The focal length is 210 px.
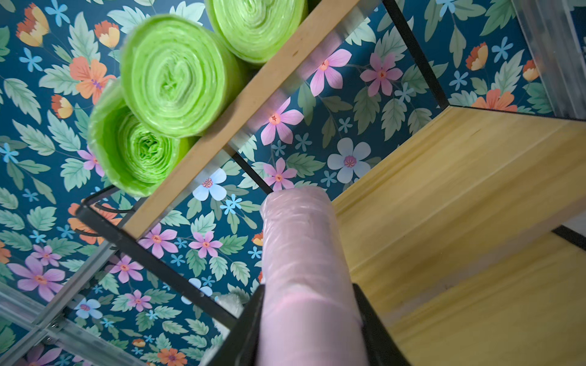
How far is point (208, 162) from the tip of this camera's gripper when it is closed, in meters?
0.085

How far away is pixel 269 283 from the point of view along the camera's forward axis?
0.083 m

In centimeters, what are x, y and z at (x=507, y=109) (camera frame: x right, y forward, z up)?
(37.4, 37.4, 11.7)

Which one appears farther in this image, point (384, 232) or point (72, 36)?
point (72, 36)

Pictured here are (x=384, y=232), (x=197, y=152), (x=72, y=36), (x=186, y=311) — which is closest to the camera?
(x=197, y=152)

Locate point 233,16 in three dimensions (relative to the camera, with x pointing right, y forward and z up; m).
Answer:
(-0.033, 0.096, 0.071)

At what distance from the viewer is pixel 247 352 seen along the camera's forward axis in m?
0.066

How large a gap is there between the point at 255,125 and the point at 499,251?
0.180 metres

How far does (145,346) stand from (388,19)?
955 millimetres

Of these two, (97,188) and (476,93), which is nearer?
(476,93)

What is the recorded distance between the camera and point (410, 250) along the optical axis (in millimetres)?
178

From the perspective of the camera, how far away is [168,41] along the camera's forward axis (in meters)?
0.089

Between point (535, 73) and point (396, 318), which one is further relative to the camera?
point (535, 73)

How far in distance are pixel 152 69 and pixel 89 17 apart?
393 millimetres

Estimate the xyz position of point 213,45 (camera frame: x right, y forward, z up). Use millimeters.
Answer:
(-39, 90, 55)

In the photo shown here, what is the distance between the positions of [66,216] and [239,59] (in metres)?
0.604

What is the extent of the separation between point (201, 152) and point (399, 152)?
274mm

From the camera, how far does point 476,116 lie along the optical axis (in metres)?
0.240

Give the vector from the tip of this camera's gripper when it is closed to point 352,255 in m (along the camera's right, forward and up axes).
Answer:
(0.049, 0.129, -0.027)

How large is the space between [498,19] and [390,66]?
176mm

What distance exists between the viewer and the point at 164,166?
0.134 meters

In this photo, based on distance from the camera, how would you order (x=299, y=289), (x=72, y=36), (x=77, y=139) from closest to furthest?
(x=299, y=289)
(x=72, y=36)
(x=77, y=139)

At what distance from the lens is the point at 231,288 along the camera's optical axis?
530 millimetres

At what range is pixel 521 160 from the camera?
0.541 feet

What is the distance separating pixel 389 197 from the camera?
0.809 feet

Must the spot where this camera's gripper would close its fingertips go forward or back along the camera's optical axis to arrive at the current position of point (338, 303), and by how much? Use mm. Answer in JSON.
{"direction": "back", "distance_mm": 22}

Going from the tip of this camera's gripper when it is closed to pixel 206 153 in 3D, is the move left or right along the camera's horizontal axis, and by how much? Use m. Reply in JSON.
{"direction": "left", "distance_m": 0.058}
